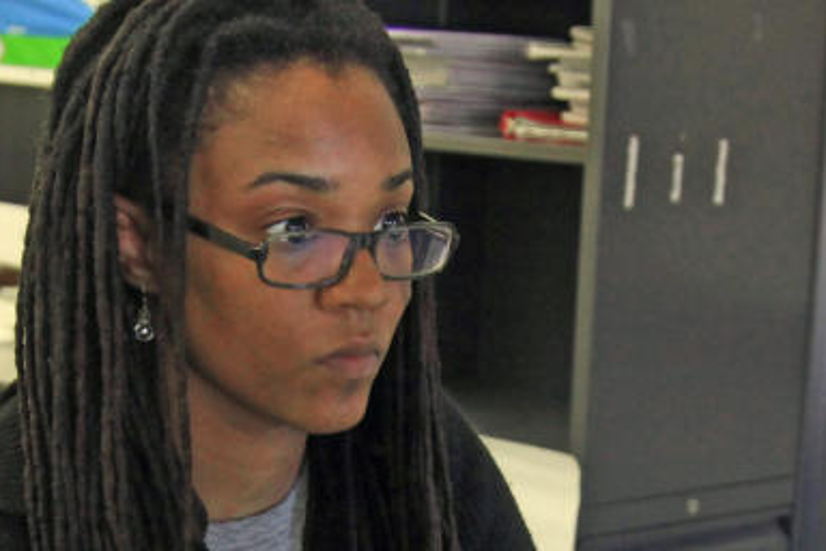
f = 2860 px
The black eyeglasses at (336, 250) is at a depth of 140.2 centimeters.
